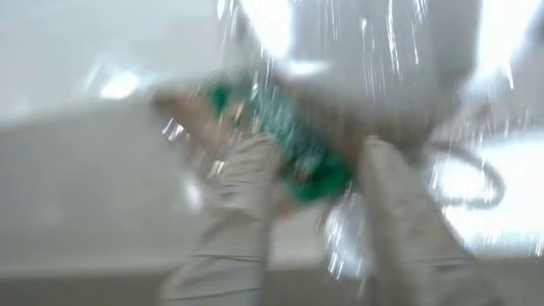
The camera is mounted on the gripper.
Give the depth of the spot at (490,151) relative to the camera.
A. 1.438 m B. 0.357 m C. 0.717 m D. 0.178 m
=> B. 0.357 m
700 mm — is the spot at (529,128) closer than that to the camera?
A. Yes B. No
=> A. Yes
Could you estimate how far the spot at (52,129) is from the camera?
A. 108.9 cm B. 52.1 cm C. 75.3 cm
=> B. 52.1 cm
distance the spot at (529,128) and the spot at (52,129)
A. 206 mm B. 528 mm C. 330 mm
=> B. 528 mm
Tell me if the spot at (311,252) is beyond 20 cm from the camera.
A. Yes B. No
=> A. Yes
